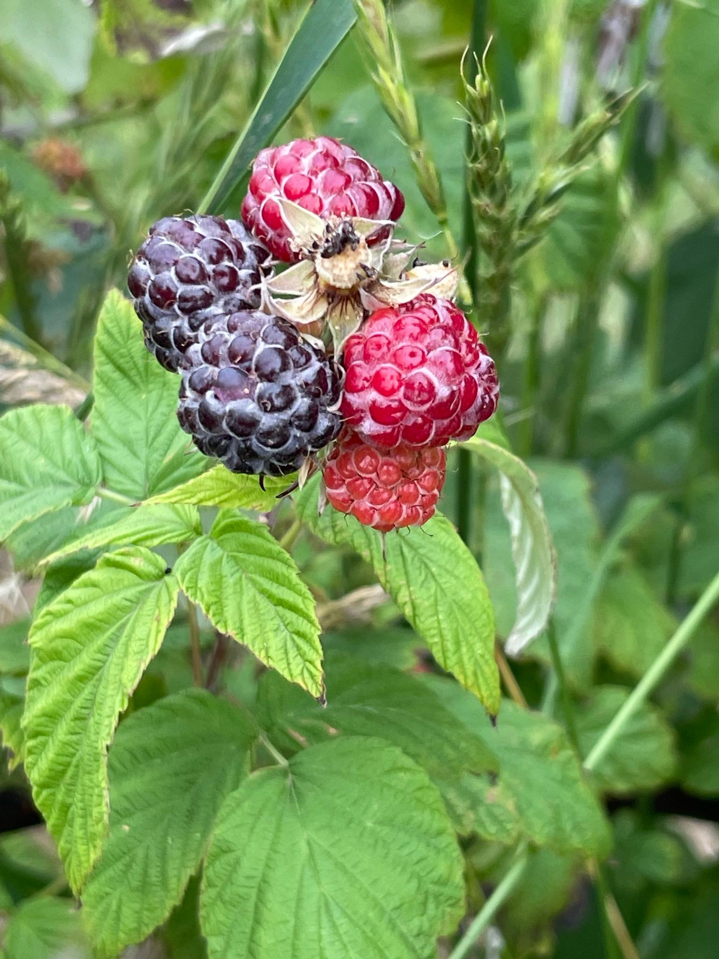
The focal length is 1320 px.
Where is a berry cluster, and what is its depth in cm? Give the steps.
Pixel: (295, 372)
Opposite edges: (217, 217), (439, 493)
Size in pixels = sqrt((439 - 217)**2 + (493 - 217)**2) = 354 px
Physical size ~ 2.8 cm
Distance from the camera = focal length * physical size / size in pixels = 1320 * 2.8 / 354 = 10.4 cm
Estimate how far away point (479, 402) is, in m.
0.107
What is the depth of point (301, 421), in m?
0.102
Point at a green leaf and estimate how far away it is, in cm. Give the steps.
Pixel: (89, 690)
Opposite edges: (72, 886), (124, 549)
Size in pixels = sqrt((124 - 72)**2 + (886 - 549)**2) = 341 px
Physical size ~ 2.8 cm
Distance from the camera = focal length * physical size / size in pixels = 1320 * 2.8 / 341 = 10.8 cm
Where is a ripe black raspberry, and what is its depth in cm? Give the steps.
Pixel: (258, 395)
Opposite edges: (206, 322), (306, 456)
Size in pixels = sqrt((306 - 206)**2 + (456 - 322)**2) = 167 px
Physical size ~ 1.3 cm
Distance from the camera = focal length * physical size / size in pixels = 1320 * 1.3 / 167 = 10.3 cm
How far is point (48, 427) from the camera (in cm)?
12.5
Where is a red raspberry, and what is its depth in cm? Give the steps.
Pixel: (314, 190)
Opposite edges: (244, 200), (393, 184)
Size in pixels = sqrt((393 - 244)**2 + (200 - 184)**2) = 150 px
Physical size ~ 1.2 cm
Distance from the camera = focal length * physical size / size in pixels = 1320 * 1.2 / 150 = 10.6 cm
